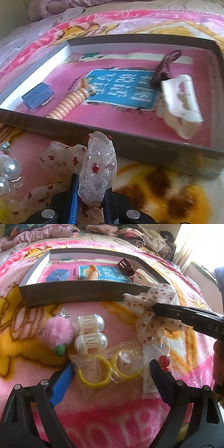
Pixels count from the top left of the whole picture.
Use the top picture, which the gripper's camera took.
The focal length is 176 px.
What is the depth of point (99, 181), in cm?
10.1
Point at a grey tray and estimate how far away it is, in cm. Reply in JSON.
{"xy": [149, 149], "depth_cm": 12.9}
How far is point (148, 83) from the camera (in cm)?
21.8
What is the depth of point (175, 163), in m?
0.127
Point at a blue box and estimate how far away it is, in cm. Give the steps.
Location: (37, 96)
Edges: (25, 105), (51, 87)
Size in pixels = √((51 - 25)² + (105 - 87)²) = 32 px
True size ≈ 4.4 cm
Distance from the camera = focal length × true size / size in pixels = 176 × 4.4 / 32 = 24.2 cm
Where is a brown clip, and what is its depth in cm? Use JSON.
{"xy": [166, 66], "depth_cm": 19.0}
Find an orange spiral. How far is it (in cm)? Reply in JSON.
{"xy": [69, 104], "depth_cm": 21.5}
